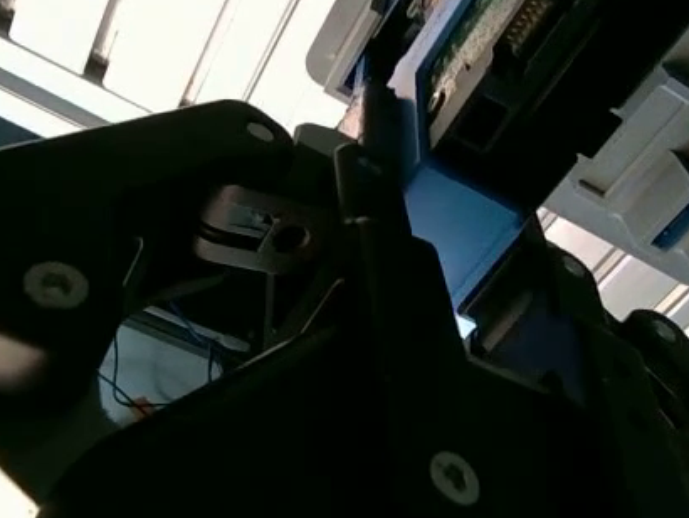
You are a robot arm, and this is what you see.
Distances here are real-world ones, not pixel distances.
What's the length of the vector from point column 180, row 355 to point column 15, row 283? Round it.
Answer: 1.34m.
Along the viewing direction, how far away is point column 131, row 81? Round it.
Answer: 0.28m.
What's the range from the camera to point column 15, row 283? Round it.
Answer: 0.07m.
